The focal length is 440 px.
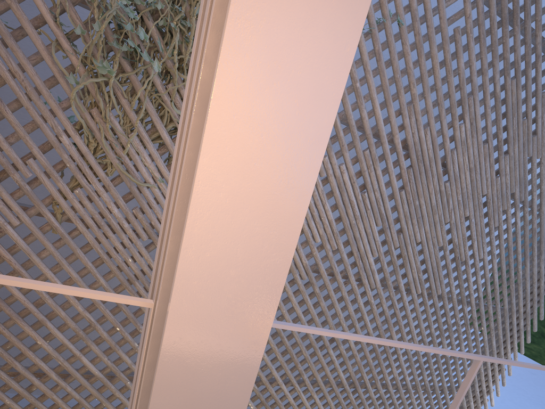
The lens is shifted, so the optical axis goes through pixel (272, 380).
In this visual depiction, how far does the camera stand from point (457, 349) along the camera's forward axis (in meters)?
9.77

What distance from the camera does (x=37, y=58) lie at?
1598 millimetres

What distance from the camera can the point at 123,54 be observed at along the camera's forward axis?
166 cm

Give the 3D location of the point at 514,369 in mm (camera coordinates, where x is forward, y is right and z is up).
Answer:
(9544, 5272, 236)

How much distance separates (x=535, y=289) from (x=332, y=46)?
12.3ft

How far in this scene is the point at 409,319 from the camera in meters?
3.09

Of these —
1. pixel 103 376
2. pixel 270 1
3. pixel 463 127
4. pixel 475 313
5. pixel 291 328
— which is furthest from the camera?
pixel 475 313

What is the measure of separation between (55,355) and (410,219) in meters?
2.14

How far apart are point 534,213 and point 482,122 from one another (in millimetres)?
1293

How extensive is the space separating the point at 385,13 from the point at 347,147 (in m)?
0.56

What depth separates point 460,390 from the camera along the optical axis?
101cm

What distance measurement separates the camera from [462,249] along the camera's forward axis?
117 inches

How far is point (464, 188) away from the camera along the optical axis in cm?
272

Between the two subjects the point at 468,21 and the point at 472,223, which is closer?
the point at 468,21

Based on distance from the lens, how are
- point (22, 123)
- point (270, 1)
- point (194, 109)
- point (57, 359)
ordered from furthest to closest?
point (22, 123) → point (57, 359) → point (194, 109) → point (270, 1)

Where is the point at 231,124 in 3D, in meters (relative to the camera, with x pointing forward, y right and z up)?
(0.49, -0.05, 0.28)

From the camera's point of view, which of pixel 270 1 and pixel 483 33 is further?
pixel 483 33

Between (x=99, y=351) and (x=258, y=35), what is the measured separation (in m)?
1.94

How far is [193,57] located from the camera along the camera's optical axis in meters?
0.56

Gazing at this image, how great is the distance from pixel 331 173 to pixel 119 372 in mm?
1511

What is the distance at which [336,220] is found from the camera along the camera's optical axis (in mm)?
2499

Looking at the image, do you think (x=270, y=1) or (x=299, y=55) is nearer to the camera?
(x=270, y=1)

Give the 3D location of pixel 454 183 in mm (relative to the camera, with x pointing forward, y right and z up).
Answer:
(2675, 1114, 1201)
